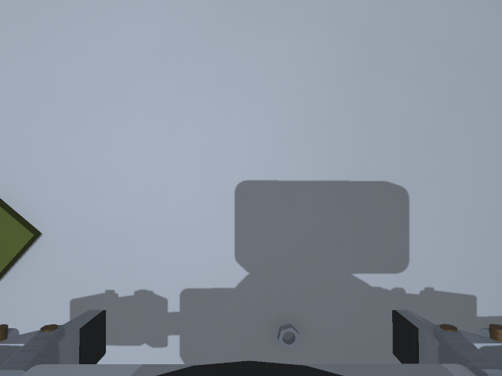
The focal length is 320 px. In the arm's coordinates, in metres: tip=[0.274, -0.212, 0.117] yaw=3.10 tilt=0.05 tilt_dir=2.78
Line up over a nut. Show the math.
Nut: pixel (290, 341)
Spot straight below the gripper: (244, 291)
Error right in the image ≈ 0.023 m
Error up in the image ≈ -0.025 m
Image right, in the arm's axes = (cos(yaw), sin(yaw)) = (cos(3.10), sin(3.10)) = (-0.999, 0.042)
Image up, in the arm's axes = (-sin(yaw), cos(yaw)) = (-0.042, -0.999)
Move = error right × image right + error up × image up = 0.023 × (-0.999, 0.042) + (-0.025) × (-0.042, -0.999) = (-0.022, 0.026) m
Target = tip + move = (0.274, -0.212) + (-0.022, 0.026) = (0.252, -0.186) m
Distance to move = √((-0.022)² + 0.026²) = 0.034 m
Already lined up (within 0.02 m)? 0.034 ≥ 0.02, so no
